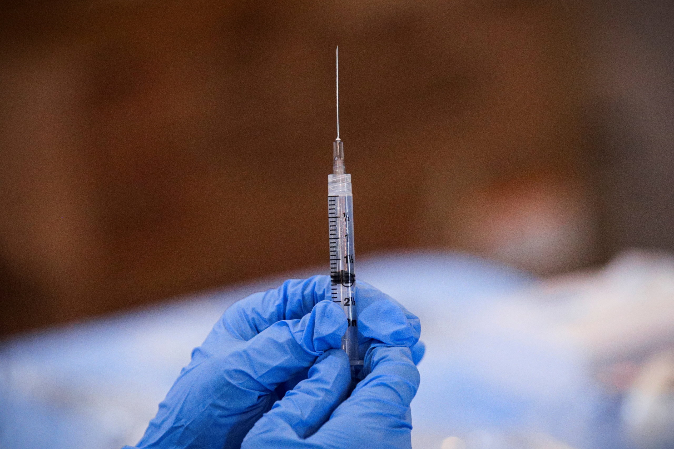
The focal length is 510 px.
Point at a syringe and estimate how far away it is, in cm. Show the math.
Pixel: (343, 241)
Endpoints: (336, 50), (352, 376)
Apparent size = √((352 − 336)² + (376 − 50)²) = 326 px
Actual size ≈ 14.0 cm
Depth = focal length × actual size ÷ apparent size = 510 × 14.0 ÷ 326 = 21.9 cm
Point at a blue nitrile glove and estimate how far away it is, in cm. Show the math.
Pixel: (346, 417)
Endpoints: (244, 439), (418, 382)
Apparent size = √((418 − 244)² + (439 − 382)²) = 183 px
Actual size ≈ 6.8 cm
Depth = focal length × actual size ÷ apparent size = 510 × 6.8 ÷ 183 = 19.0 cm
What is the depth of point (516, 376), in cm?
31.0
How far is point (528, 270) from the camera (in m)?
0.326
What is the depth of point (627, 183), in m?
0.319
